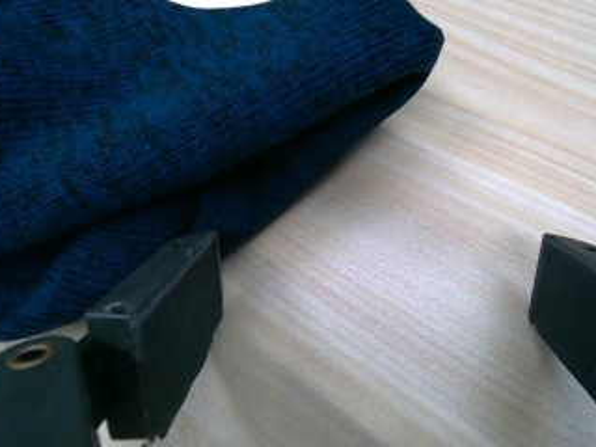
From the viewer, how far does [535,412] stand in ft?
0.290

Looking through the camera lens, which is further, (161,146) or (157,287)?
(161,146)

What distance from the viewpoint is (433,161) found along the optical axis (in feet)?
0.408

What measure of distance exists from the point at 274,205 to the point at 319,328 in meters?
0.038

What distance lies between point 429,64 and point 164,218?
90mm

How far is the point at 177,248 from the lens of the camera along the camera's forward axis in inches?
3.24

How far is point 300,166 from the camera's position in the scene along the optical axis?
0.123m

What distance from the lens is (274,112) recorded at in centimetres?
10.7

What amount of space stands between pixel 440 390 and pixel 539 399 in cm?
2.3

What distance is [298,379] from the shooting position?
9.8 centimetres

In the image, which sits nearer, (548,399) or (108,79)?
(548,399)

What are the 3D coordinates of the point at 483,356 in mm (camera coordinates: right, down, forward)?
(46, 33, 95)

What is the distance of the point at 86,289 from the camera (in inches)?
3.65

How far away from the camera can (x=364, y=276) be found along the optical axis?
0.108 metres

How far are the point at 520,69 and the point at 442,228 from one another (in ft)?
0.249

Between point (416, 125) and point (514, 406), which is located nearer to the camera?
point (514, 406)

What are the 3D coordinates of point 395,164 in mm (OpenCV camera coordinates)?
(31, -18, 125)
